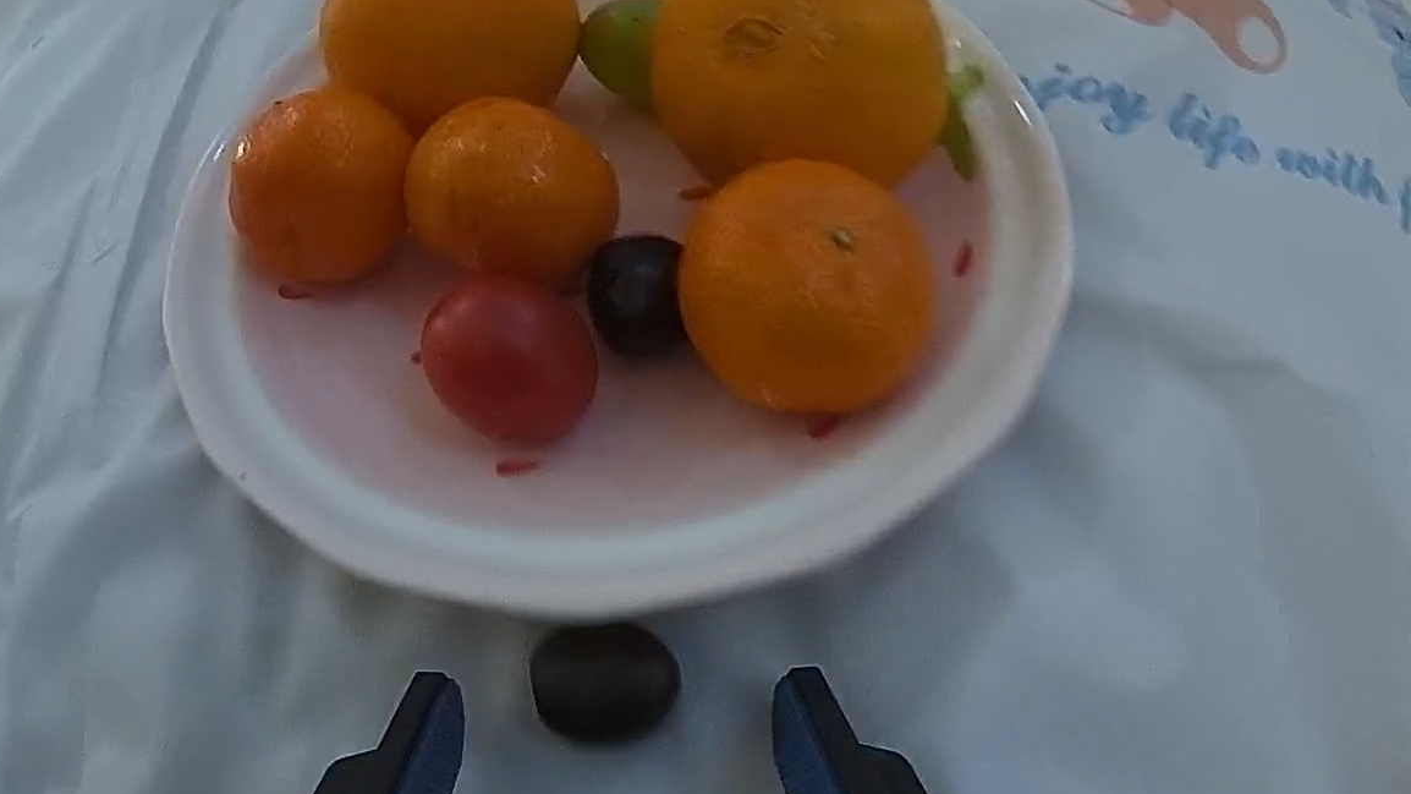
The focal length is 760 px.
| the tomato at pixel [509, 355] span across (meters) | 0.03 |
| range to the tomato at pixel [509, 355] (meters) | 0.13 |
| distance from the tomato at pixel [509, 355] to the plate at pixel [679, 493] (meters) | 0.04 |
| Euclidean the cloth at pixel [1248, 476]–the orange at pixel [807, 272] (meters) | 0.10 |
